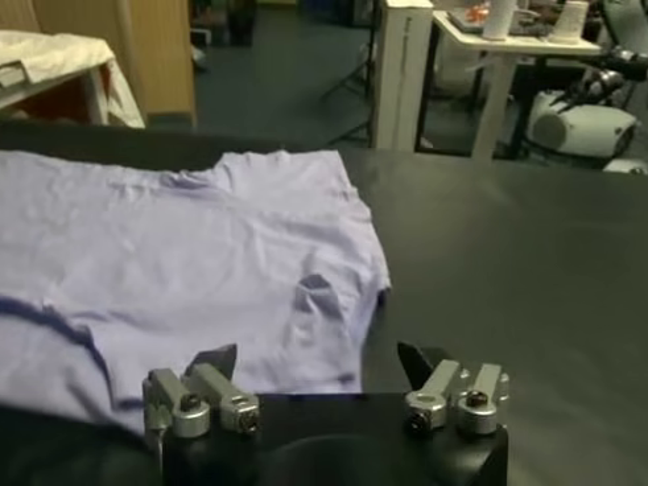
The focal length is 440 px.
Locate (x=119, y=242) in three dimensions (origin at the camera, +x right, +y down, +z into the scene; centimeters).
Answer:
(-19.2, -0.1, 39.5)

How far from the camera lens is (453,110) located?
3.137m

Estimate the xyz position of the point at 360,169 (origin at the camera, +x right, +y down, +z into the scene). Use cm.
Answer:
(4.5, -9.0, 54.2)

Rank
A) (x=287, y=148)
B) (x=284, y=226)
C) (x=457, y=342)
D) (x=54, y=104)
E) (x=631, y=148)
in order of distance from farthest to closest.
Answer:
(x=631, y=148) > (x=54, y=104) > (x=287, y=148) > (x=284, y=226) > (x=457, y=342)

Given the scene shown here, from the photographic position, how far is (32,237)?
0.396 metres

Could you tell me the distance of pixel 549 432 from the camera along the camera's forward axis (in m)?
0.265

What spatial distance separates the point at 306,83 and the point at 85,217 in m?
3.446

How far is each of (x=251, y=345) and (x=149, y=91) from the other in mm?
2693

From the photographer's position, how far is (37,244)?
0.386m

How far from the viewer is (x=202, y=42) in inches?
186.32

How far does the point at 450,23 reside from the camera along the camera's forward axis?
138.6 centimetres

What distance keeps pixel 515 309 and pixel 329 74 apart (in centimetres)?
386.4

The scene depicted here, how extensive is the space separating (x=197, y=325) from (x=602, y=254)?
0.371 metres

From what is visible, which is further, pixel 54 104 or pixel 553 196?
pixel 54 104

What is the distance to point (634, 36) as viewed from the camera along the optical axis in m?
2.257

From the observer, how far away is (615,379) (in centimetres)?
29.9

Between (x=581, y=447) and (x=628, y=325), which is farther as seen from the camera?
(x=628, y=325)

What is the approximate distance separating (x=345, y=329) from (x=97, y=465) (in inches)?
7.03

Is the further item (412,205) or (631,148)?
(631,148)

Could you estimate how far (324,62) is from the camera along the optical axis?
4.183m

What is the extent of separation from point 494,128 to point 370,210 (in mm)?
1124

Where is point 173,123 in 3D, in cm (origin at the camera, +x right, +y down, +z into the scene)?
(-98.8, -78.2, 280.0)

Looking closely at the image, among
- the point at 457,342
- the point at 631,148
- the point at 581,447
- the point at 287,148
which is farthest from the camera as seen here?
the point at 631,148
